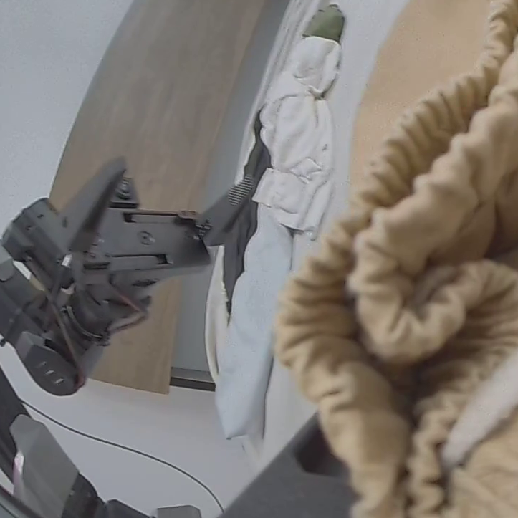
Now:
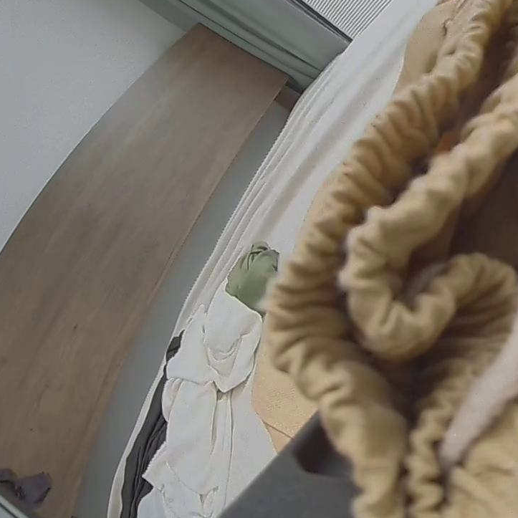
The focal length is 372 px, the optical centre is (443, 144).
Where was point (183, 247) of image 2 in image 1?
[231, 94]
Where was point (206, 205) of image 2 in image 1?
[244, 56]
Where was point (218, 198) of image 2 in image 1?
[253, 49]
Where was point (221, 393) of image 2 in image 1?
[317, 96]
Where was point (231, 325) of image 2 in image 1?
[317, 49]
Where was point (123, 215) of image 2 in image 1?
[173, 77]
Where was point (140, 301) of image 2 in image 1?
[205, 145]
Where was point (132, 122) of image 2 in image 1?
[161, 0]
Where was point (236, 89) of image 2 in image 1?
out of view
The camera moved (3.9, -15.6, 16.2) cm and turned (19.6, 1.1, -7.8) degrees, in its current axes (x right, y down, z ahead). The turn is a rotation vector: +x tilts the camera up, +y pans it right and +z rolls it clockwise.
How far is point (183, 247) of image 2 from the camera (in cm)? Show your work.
Match in image 1: (231, 94)
Lens distortion: too large to triangulate
Estimated depth ≈ 82.9 cm
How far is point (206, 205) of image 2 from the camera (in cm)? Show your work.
Match in image 1: (244, 56)
Lens distortion: too large to triangulate
Estimated depth ≈ 92.8 cm
